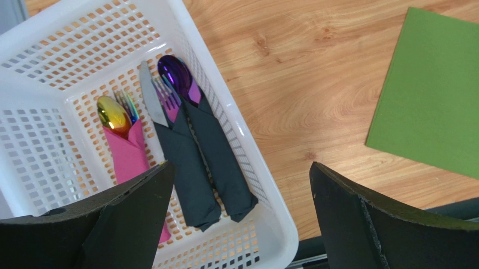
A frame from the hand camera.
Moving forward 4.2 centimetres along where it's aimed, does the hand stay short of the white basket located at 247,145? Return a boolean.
True
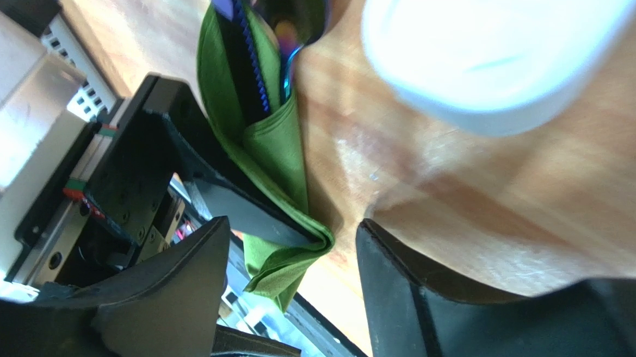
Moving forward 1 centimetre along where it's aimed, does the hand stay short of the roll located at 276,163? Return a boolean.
True
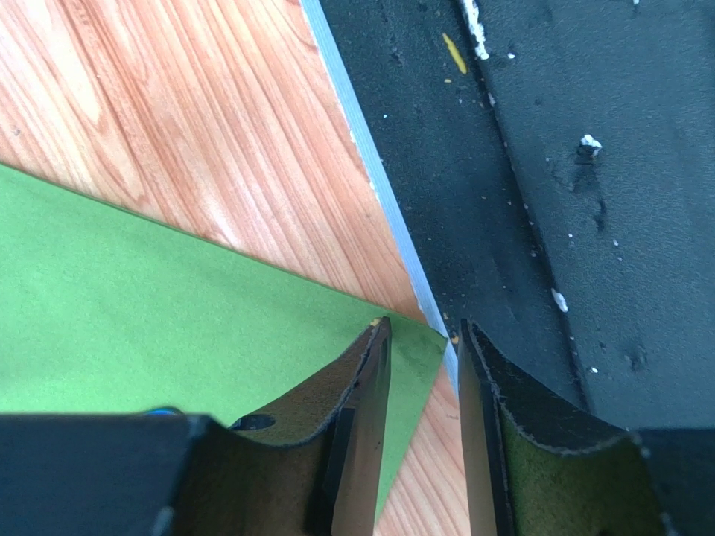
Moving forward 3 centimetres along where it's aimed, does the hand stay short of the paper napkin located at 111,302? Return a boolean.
False
